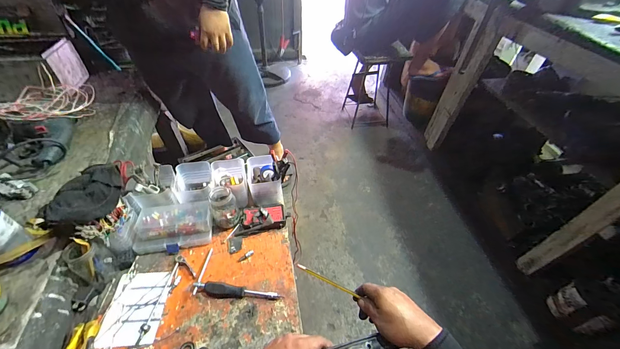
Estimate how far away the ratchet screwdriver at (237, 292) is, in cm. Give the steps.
Opposite edges: (196, 288), (279, 294)
Real span across the view ≈ 17.6 cm
Apparent span = √((279 - 196)² + (294 - 288)²) = 83 px
Focal length ≈ 270 px
Depth = focal length × real span / apparent span = 270 × 17.6 / 83 = 57.3 cm
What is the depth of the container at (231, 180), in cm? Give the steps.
Opposite edges: (240, 158), (240, 208)
Real span across the view ≈ 13.6 cm
Apparent span = 208 - 158 = 50 px
Depth = focal length × real span / apparent span = 270 × 13.6 / 50 = 73.4 cm
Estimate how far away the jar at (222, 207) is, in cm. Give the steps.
Opposite edges: (217, 186), (230, 228)
Real span across the view ≈ 10.8 cm
Apparent span = √((230 - 217)² + (228 - 186)²) = 44 px
Depth = focal length × real span / apparent span = 270 × 10.8 / 44 = 66.3 cm
